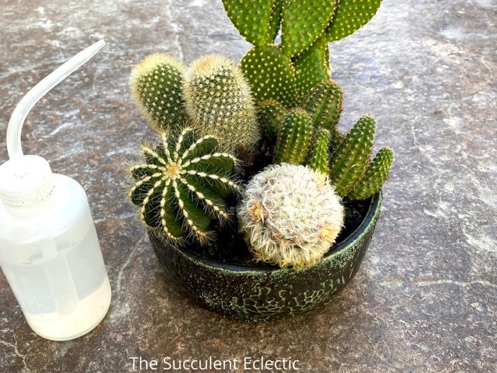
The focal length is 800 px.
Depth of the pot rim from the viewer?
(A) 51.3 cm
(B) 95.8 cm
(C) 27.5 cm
A
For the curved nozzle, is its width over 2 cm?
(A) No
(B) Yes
A
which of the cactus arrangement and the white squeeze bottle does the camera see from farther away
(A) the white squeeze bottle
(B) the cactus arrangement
B
